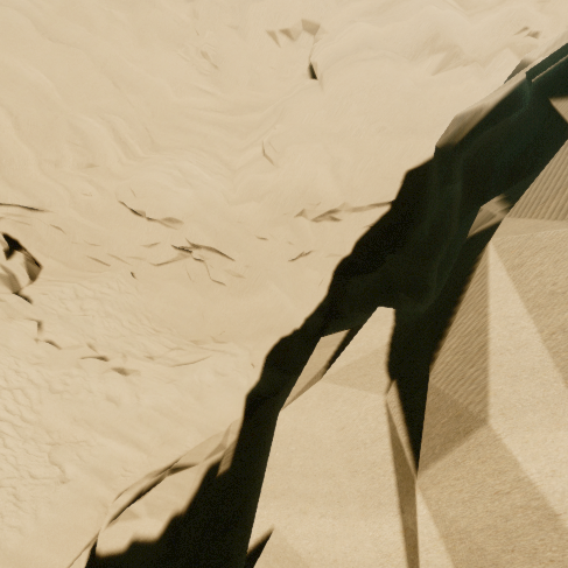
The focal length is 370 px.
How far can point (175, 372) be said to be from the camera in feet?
37.3

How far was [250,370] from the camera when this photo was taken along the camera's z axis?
12.3m

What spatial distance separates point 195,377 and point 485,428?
34.7ft

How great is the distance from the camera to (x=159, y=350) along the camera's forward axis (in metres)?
12.3

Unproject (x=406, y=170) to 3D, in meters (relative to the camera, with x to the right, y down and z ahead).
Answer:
(3.64, -3.36, 10.81)

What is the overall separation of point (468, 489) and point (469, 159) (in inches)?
163

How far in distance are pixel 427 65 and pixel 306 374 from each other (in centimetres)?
1096

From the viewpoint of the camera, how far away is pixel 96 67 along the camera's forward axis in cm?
1287

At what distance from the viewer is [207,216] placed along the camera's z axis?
12.0 metres

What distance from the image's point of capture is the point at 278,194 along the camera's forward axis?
11736 mm

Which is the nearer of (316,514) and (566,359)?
(566,359)

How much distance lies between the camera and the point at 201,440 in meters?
10.7

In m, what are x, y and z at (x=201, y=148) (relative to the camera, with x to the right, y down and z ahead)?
(-2.92, -4.83, 13.38)

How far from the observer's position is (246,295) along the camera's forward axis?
1293cm

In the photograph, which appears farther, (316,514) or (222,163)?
(222,163)

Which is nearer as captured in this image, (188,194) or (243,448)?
(243,448)

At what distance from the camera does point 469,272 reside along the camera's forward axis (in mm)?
2387

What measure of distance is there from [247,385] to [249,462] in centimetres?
345

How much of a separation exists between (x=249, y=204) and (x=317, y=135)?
3.04m

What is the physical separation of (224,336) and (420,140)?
894 centimetres

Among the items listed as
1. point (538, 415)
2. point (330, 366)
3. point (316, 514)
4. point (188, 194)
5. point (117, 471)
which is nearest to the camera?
point (538, 415)

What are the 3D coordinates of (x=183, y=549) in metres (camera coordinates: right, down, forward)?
(-1.85, 4.96, 7.20)

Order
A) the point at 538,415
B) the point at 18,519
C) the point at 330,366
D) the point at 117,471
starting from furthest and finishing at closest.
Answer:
the point at 117,471 > the point at 18,519 > the point at 330,366 > the point at 538,415
